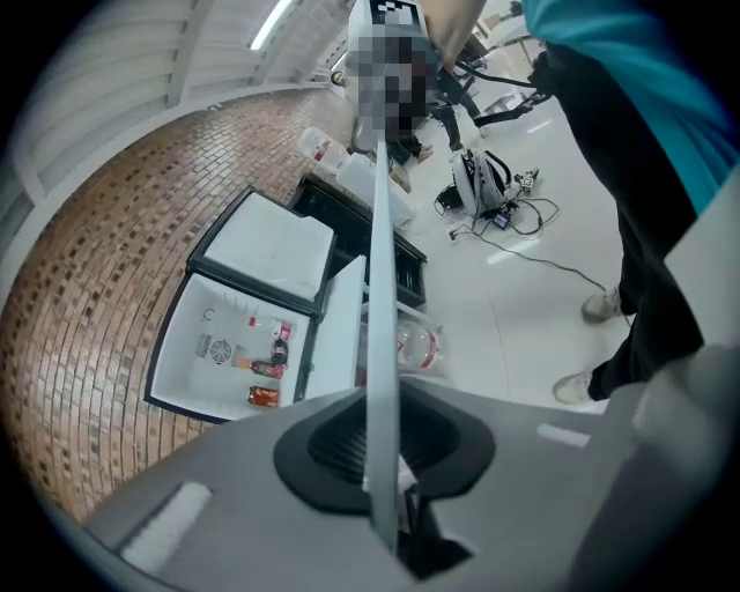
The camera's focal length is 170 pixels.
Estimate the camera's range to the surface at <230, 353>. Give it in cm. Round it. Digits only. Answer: 53
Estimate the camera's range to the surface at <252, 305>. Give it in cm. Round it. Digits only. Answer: 53
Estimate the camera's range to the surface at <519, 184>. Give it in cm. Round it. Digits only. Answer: 83
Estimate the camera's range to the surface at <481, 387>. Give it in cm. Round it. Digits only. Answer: 71
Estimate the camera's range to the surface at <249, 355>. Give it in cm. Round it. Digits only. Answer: 58
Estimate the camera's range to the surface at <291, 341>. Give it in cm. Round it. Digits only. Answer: 63
